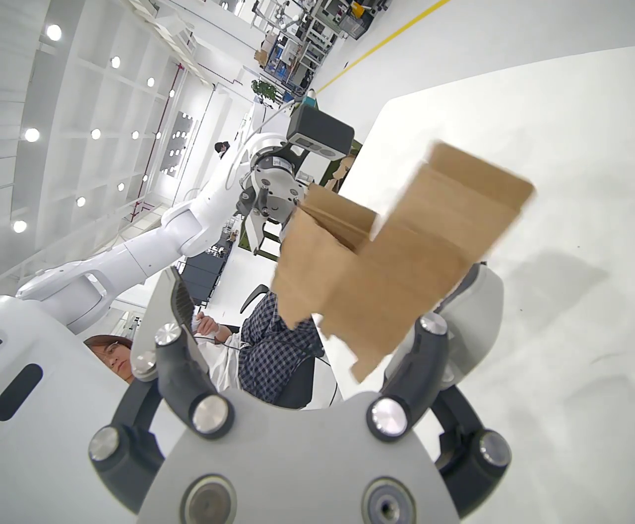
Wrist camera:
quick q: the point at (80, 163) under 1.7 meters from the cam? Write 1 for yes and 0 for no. 0
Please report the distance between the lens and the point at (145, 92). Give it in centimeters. 503.3 centimeters
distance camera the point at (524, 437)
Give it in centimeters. 18.5 centimeters
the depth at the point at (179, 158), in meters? 5.968 meters
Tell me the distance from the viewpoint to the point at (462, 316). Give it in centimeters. 7.3 centimeters
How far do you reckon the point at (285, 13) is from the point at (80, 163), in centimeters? 466.9 centimeters
